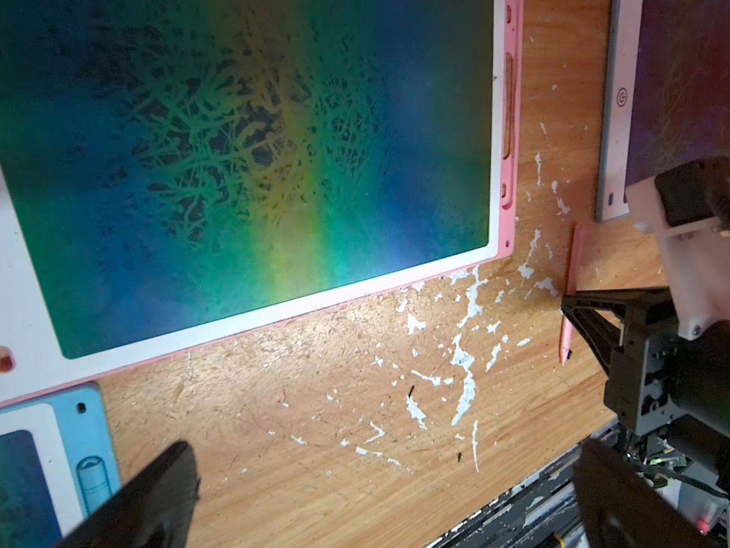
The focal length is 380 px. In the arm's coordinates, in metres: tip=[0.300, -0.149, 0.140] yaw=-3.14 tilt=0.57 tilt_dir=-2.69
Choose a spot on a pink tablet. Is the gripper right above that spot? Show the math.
Pink tablet: at (212, 139)
Where the gripper would land: (270, 302)
Gap right in the picture: about -0.019 m
Gap up in the picture: about 0.075 m
Picture right, in the arm's axes = (cos(yaw), sin(yaw)) = (cos(-3.14), sin(-3.14)) = (-1.000, -0.002)
Picture up, in the arm's axes = (-sin(yaw), cos(yaw)) = (0.002, -1.000)
Move = gap right * picture right + gap up * picture up = -0.019 * (-1.000, -0.002) + 0.075 * (0.002, -1.000) = (0.019, -0.075) m
Target = tip + move = (0.300, -0.149) + (0.019, -0.075) = (0.319, -0.224) m
Distance to move = sqrt(0.019^2 + (-0.075)^2) = 0.077 m
Lined up (within 0.02 m)? 0.077 >= 0.02, so no
